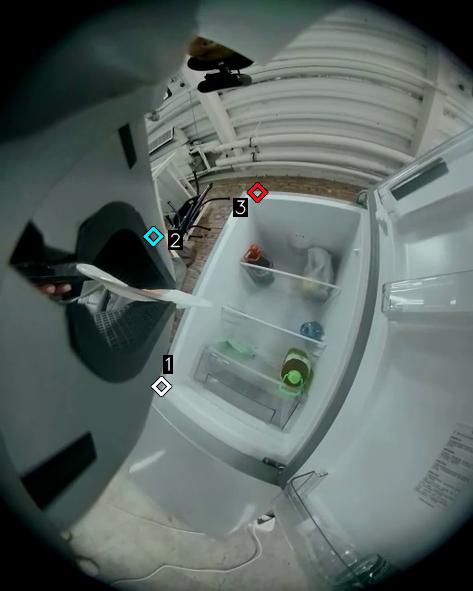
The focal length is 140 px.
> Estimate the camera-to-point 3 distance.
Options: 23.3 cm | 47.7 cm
47.7 cm
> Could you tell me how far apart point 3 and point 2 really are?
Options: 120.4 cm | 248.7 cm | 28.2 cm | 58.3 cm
58.3 cm
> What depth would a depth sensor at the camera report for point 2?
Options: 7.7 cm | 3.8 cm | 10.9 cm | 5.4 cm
5.4 cm
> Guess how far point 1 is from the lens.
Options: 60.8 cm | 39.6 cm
39.6 cm
